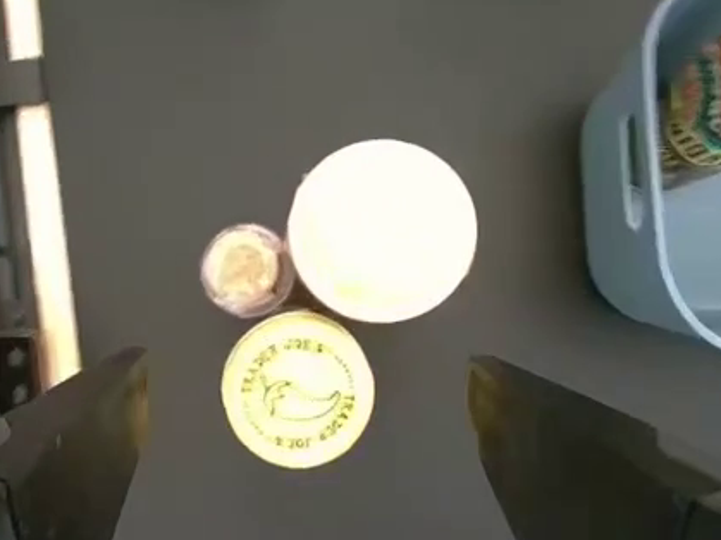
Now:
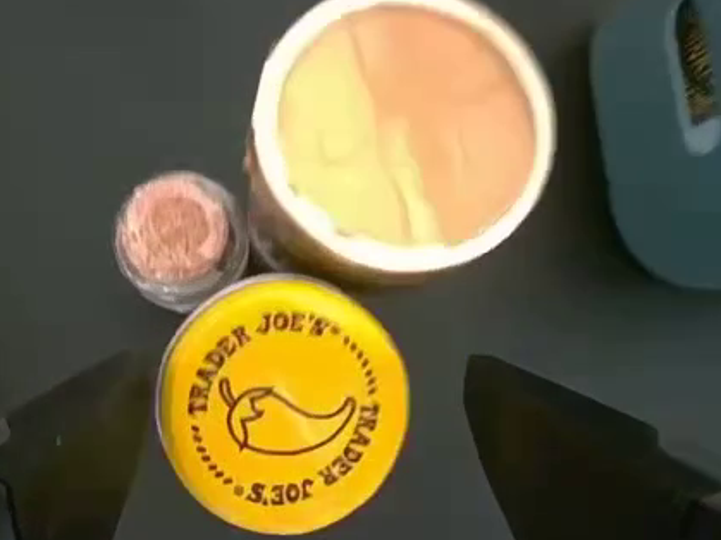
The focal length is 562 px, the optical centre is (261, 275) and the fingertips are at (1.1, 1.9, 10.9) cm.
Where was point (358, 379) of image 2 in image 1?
[343, 379]
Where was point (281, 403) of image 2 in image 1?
[295, 391]
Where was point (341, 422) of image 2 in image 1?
[331, 404]
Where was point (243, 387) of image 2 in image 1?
[273, 380]
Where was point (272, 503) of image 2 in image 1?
[287, 448]
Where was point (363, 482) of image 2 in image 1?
[343, 441]
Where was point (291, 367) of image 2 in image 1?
[303, 370]
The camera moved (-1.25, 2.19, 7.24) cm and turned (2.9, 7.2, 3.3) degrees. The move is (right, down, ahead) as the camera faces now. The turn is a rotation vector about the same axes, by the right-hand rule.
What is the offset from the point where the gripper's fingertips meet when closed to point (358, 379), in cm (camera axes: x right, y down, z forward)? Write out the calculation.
Match in image 1: (343, 379)
Lens distortion: small
Corrected for the turn = (343, 379) rotated by (-2.9, -7.2, -3.3) degrees = (279, 405)
Shift in x = 279 - 358 = -79 px
Pixels from centre = 279 - 261 = 18 px
Depth = (focal length * move right - pixels from centre * move ahead) / shift = (562 * (-1.25) - 18 * 7.24) / (-79) = (-702.5 - 130.32) / (-79) = -832.82 / (-79) = 10.5 cm
Right of the camera = (x - centre x) * depth / focal length = (358 - 261) * 10.5 / 562 = 1.8 cm
Down from the camera = (y - centre y) * depth / focal length = (379 - 275) * 10.5 / 562 = 1.9 cm
Offset = (right, down, depth) - fingertips = (1.8, 1.9, 10.5) - (1.1, 1.9, 10.9) = (0.7, 0.0, -0.4) cm
Would the fingertips close on that exact spot? yes
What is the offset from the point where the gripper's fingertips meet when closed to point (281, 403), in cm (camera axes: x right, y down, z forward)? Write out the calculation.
Match in image 1: (295, 391)
Lens distortion: small
Corrected for the turn = (295, 391) rotated by (-2.9, -7.2, -3.3) degrees = (232, 421)
Shift in x = 232 - 281 = -49 px
Pixels from centre = 232 - 261 = -29 px
Depth = (focal length * move right - pixels from centre * move ahead) / shift = (562 * (-1.25) - (-29) * 7.24) / (-49) = (-702.5 - (-209.96)) / (-49) = -492.54 / (-49) = 10.1 cm
Right of the camera = (x - centre x) * depth / focal length = (281 - 261) * 10.1 / 562 = 0.4 cm
Down from the camera = (y - centre y) * depth / focal length = (403 - 275) * 10.1 / 562 = 2.3 cm
Offset = (right, down, depth) - fingertips = (0.4, 2.3, 10.1) - (1.1, 1.9, 10.9) = (-0.7, 0.4, -0.8) cm
Would the fingertips close on that exact spot? yes
